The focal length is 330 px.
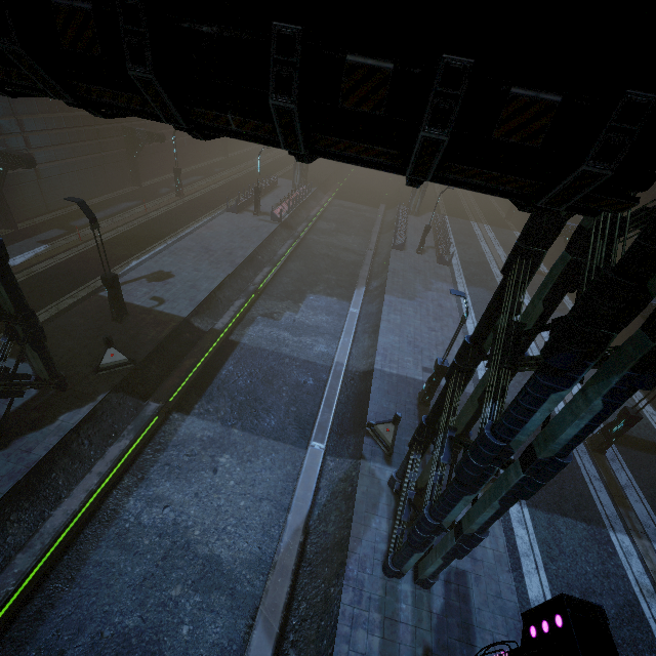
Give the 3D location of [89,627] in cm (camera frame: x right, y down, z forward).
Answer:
(-610, 767, 839)

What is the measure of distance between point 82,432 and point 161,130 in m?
32.4

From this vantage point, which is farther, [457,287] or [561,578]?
[457,287]

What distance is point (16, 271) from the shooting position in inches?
697

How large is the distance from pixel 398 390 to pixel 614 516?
8.85m

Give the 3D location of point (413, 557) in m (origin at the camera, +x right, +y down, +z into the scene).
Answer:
(2.17, 5.81, 8.32)

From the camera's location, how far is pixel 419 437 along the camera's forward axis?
952 cm

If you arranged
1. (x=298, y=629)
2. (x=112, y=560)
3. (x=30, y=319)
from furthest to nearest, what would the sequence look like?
(x=30, y=319) → (x=112, y=560) → (x=298, y=629)

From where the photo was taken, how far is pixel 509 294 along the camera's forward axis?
259 inches

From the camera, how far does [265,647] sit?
319 inches

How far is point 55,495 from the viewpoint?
34.1ft

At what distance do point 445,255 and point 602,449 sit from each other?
60.5ft

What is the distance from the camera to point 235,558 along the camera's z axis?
10047 mm

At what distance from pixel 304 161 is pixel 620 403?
5.23 m

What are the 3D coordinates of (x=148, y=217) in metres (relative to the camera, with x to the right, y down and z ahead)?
(-14.09, -8.63, 25.69)

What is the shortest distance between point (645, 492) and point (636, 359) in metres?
13.9

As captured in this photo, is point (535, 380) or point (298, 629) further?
point (298, 629)

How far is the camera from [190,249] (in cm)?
2272

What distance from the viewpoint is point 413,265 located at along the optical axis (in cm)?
2648

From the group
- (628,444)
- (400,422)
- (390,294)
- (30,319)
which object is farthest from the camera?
(390,294)

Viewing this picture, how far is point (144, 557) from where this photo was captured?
9711mm

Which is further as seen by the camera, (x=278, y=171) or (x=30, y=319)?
(x=278, y=171)

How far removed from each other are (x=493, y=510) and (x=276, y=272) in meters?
20.5
